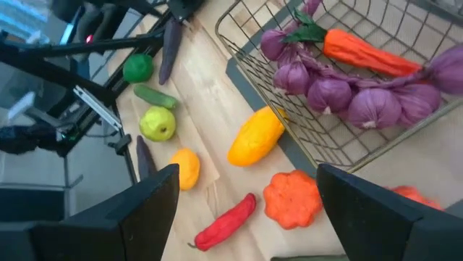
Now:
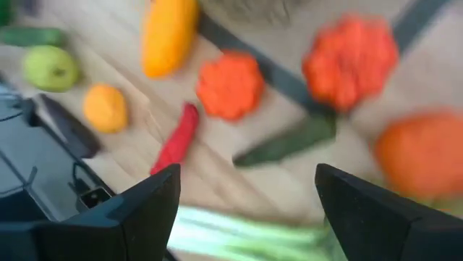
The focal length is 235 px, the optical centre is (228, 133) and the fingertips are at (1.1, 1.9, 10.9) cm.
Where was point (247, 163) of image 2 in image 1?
out of view
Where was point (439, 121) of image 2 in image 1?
out of view
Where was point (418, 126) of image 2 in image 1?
out of view
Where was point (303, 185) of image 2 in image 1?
out of view
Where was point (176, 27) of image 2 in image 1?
[265, 138]
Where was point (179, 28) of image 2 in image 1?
[266, 139]
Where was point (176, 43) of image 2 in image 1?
[260, 148]
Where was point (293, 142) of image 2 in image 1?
out of view
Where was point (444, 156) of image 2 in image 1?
out of view
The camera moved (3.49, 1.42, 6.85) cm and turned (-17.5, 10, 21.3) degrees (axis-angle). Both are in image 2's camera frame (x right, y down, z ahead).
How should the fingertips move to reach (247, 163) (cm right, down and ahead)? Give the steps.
Match in image 1: out of view, so can't triangulate
Depth by eye ~ 28.5 cm
Right of the camera = (x - centre x) * depth / focal length = (247 - 228) * 28.5 / 235 = 2.3 cm
Down from the camera = (y - centre y) * depth / focal length = (163 - 133) * 28.5 / 235 = 3.6 cm
From the fingertips = (right, down, depth) - fingertips = (2.3, 3.6, 28.5) - (1.1, 1.9, 10.9) = (1.2, 1.7, 17.6) cm
Would closing now pinch that exact spot? no
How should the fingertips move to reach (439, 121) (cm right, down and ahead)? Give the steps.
Match in image 1: out of view, so can't triangulate
Depth by eye ~ 17.7 cm
Right of the camera ~ 16.1 cm
Down from the camera ~ -0.9 cm
From the fingertips = (right, down, depth) - fingertips = (16.1, -0.9, 17.7) - (1.1, 1.9, 10.9) = (15.0, -2.8, 6.8) cm
Would closing now pinch that exact spot? no
